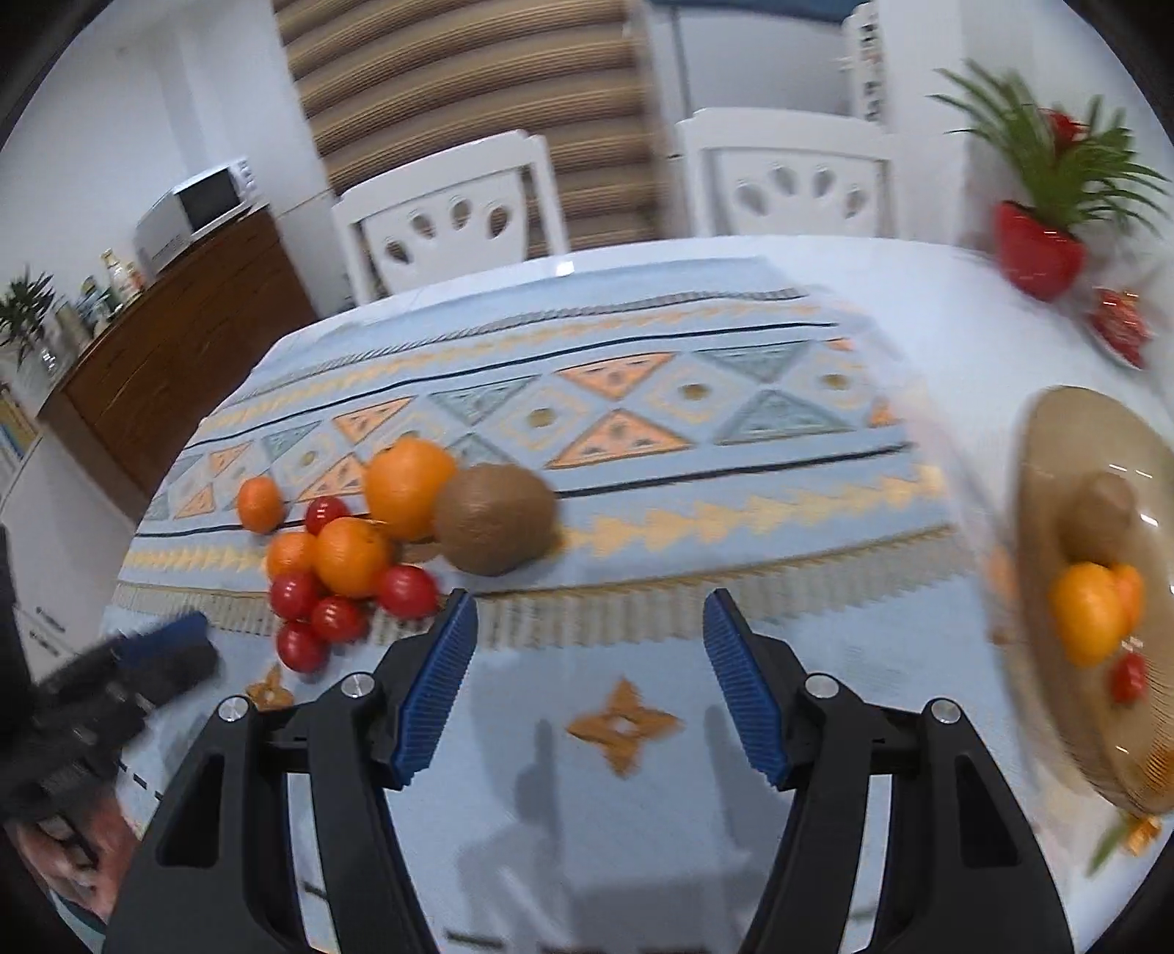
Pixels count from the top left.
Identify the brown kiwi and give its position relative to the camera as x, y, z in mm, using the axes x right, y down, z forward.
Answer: (-41, 15, 195)
